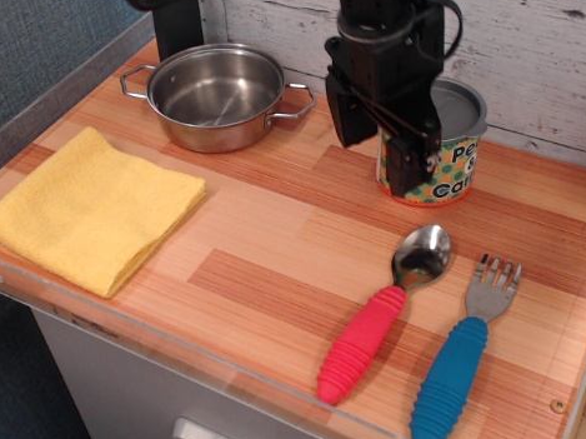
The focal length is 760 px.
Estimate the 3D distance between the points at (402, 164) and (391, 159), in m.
0.010
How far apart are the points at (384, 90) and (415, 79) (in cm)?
2.1
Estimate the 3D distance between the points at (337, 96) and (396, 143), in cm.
6.0
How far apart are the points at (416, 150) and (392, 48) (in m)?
0.057
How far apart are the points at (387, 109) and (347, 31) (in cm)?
4.9
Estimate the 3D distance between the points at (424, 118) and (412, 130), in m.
0.013
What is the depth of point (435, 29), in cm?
40.0
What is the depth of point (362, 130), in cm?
48.5
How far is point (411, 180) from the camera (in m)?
0.446
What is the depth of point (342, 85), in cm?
45.2
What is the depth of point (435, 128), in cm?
39.5
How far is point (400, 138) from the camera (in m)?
0.414
